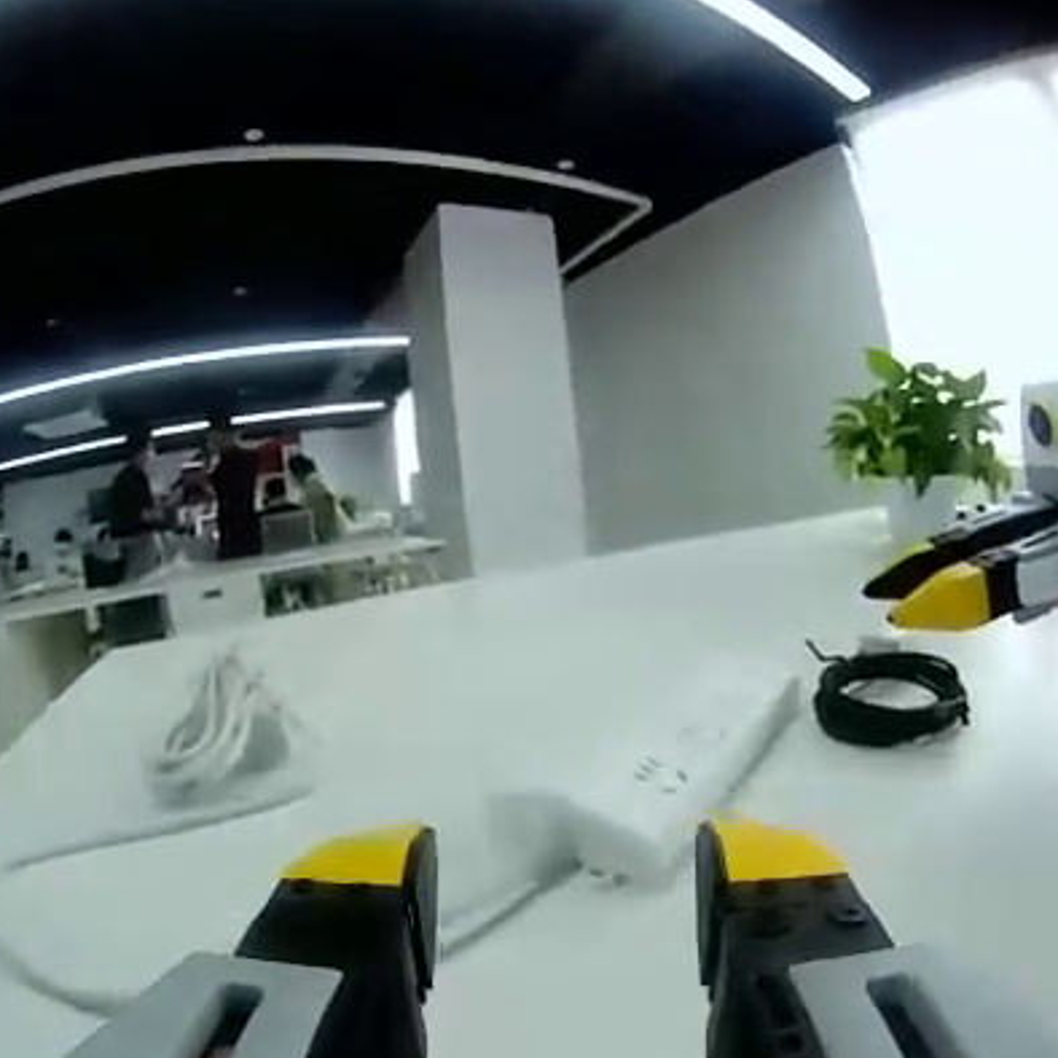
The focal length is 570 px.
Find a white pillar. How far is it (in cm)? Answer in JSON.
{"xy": [487, 358], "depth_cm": 268.4}
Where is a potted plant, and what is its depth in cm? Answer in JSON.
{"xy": [922, 428], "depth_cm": 80.7}
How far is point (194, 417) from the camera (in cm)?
384.7
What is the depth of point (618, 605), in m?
0.711
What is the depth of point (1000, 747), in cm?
23.2
